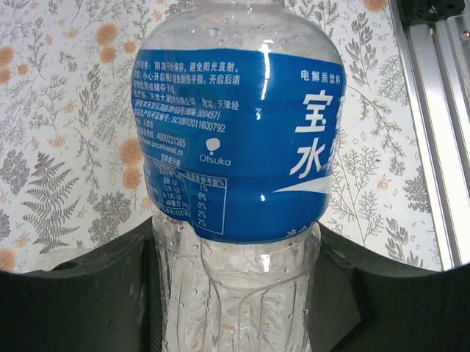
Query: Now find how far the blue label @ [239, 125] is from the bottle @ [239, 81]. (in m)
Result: about 0.009 m
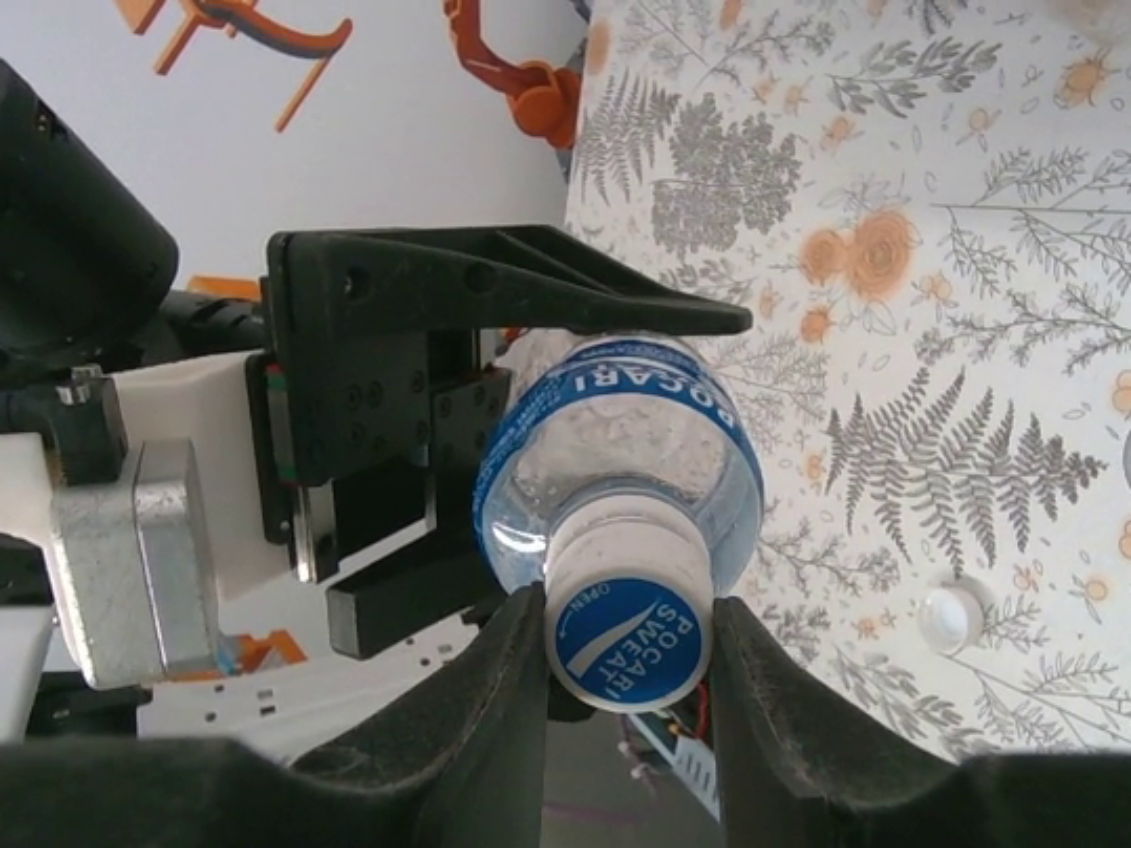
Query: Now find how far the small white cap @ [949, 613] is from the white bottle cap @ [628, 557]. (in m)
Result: about 0.314 m
